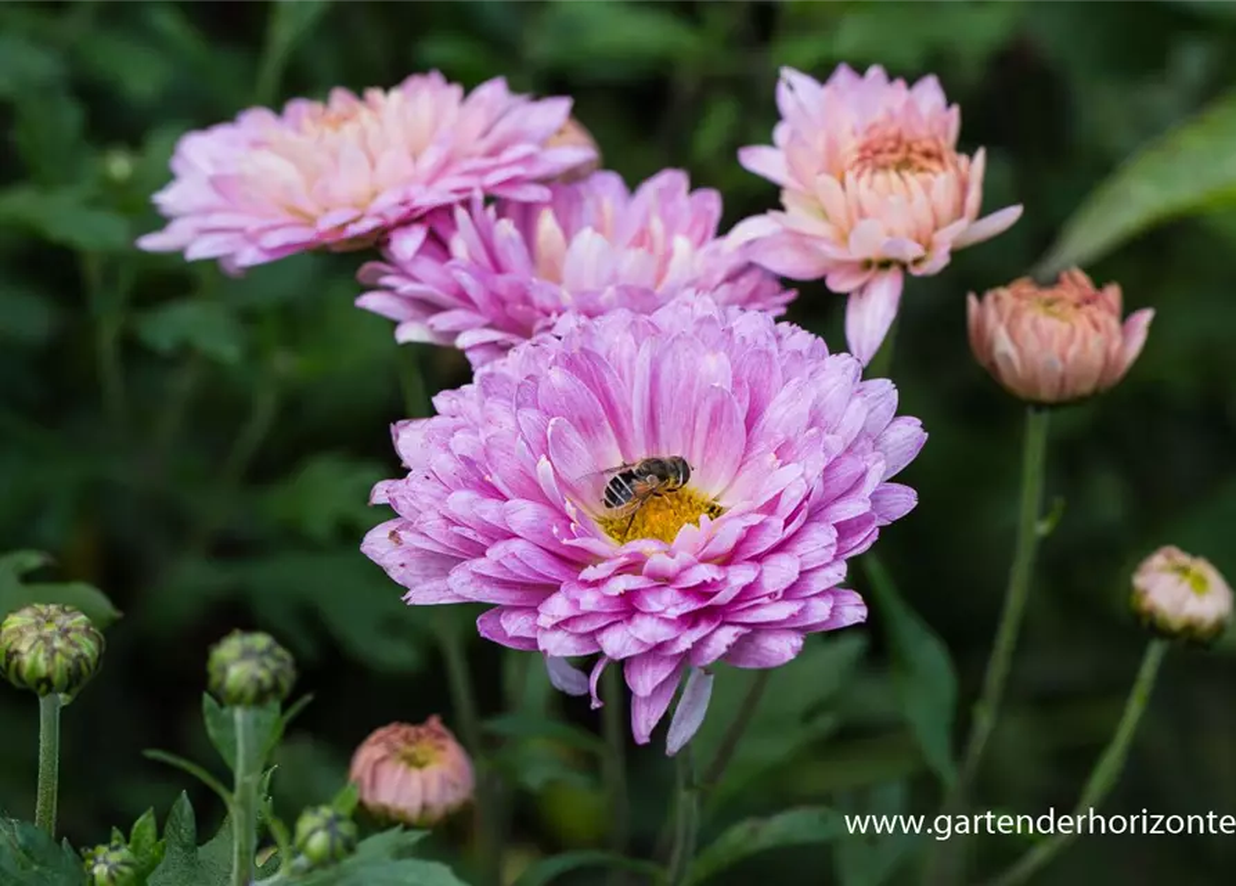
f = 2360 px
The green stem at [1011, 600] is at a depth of 0.297 metres.
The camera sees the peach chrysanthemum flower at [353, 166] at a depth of 0.285 metres.
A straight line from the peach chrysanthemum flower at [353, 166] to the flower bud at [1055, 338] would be 0.087 metres long.
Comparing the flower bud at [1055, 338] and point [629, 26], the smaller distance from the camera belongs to the flower bud at [1055, 338].
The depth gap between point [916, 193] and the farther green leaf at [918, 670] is 0.044 metres.
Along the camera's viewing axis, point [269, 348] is 0.388 metres out.
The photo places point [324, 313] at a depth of 0.399 metres.
